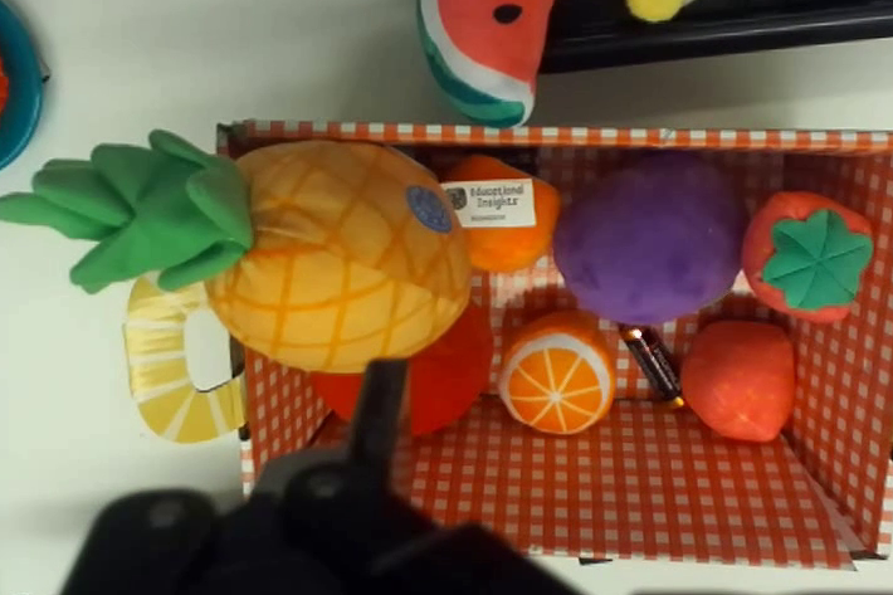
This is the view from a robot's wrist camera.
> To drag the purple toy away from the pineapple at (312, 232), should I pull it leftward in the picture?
no
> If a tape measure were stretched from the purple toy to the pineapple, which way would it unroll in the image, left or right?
left
